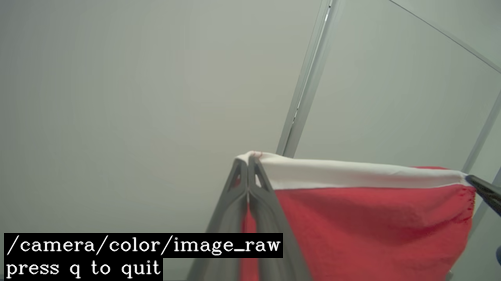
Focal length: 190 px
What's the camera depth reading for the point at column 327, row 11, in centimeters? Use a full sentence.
Relative to the camera, the point at column 327, row 11 sits at a depth of 55.1 centimeters.
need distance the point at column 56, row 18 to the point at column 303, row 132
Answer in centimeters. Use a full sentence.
The vector from the point at column 56, row 18 to the point at column 303, row 132 has a length of 70.3 centimeters.
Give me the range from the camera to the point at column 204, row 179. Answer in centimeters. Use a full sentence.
The point at column 204, row 179 sits 60.6 centimeters from the camera.
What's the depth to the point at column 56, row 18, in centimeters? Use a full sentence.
The z-distance from the camera to the point at column 56, row 18 is 38.4 centimeters.
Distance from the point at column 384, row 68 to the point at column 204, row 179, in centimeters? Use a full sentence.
The vector from the point at column 204, row 179 to the point at column 384, row 68 has a length of 74.4 centimeters.
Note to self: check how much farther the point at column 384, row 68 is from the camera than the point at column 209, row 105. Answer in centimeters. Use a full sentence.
Compared with the point at column 209, row 105, the point at column 384, row 68 is farther from the lens by 13.4 centimeters.
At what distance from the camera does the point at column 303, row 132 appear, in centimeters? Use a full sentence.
The point at column 303, row 132 sits 66.6 centimeters from the camera.
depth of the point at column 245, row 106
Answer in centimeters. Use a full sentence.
The point at column 245, row 106 sits 57.7 centimeters from the camera.
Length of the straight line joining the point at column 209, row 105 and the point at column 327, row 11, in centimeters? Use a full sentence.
Taking depth into account, the point at column 209, row 105 and the point at column 327, row 11 are 44.3 centimeters apart.
